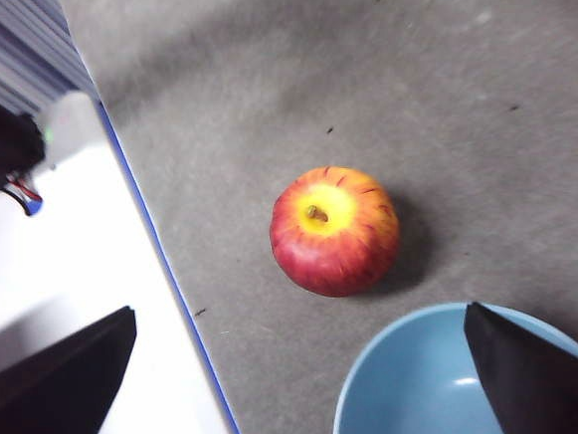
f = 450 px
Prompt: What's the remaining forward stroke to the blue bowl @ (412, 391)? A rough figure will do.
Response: ~80mm

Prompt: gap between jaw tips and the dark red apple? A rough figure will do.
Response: ~113mm

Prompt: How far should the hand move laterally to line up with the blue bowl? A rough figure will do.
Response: right by 57mm

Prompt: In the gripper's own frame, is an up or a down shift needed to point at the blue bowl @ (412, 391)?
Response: down

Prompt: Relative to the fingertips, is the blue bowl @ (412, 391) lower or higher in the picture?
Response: lower

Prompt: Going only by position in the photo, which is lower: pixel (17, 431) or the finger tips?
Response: pixel (17, 431)

